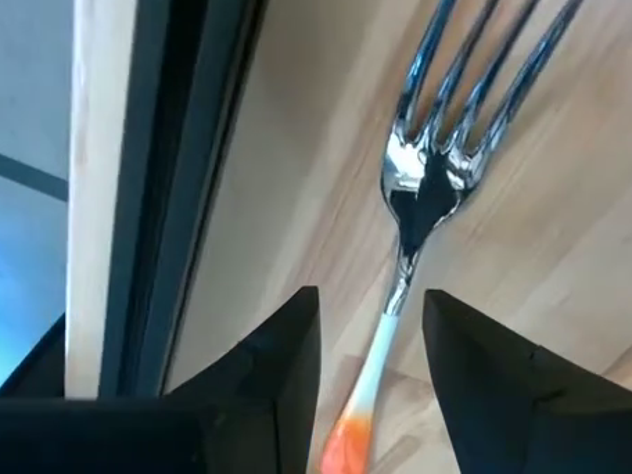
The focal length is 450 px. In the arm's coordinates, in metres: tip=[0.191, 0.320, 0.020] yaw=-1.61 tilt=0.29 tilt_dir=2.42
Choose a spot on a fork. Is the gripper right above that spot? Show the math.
Fork: pixel (434, 171)
Spot straight below the gripper: (383, 248)
Offset right in the picture ≈ 0.011 m
Offset up in the picture ≈ 0.025 m
Picture right, in the arm's axes = (cos(yaw), sin(yaw)) = (cos(-1.61), sin(-1.61)) = (-0.039, -0.999)
Picture up, in the arm's axes = (-sin(yaw), cos(yaw)) = (0.999, -0.039)
Move = offset right × picture right + offset up × picture up = 0.011 × (-0.039, -0.999) + 0.025 × (0.999, -0.039) = (0.025, -0.012) m
Target = tip + move = (0.191, 0.320) + (0.025, -0.012) = (0.216, 0.308) m
Distance to move = √(0.025² + (-0.012)²) = 0.028 m
Lined up (within 0.02 m)? 0.028 ≥ 0.02, so no
